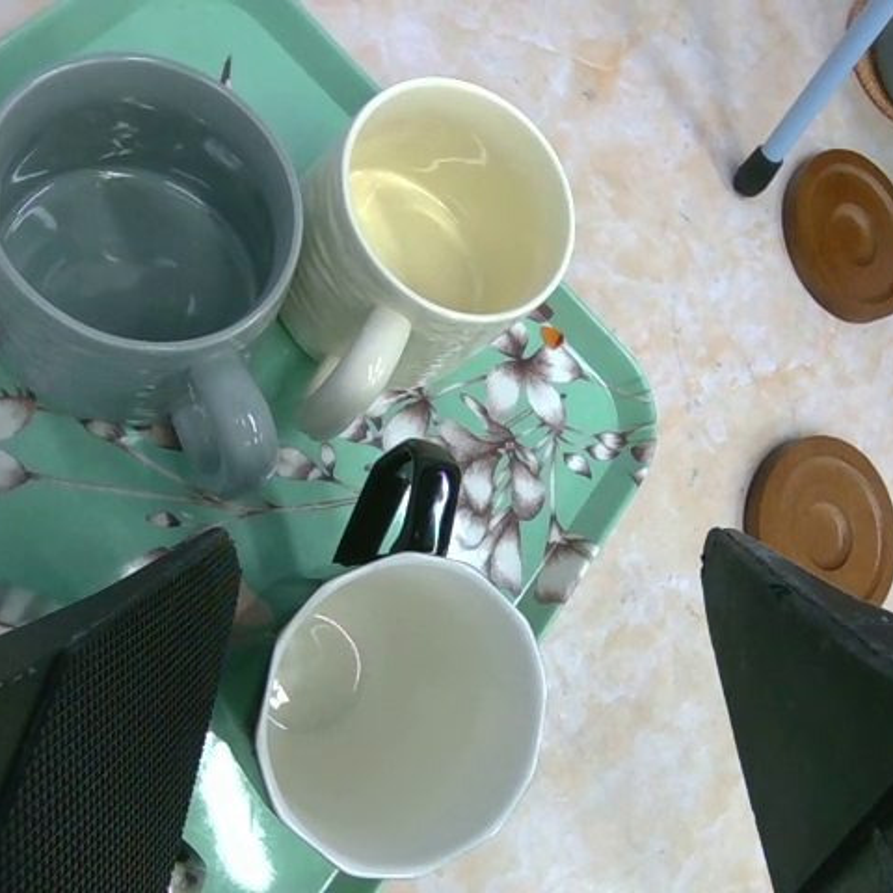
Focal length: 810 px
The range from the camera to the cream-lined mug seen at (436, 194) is 35.3 centimeters.
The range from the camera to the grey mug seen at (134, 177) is 30.4 centimeters.
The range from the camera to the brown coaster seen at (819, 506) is 44.7 centimeters.
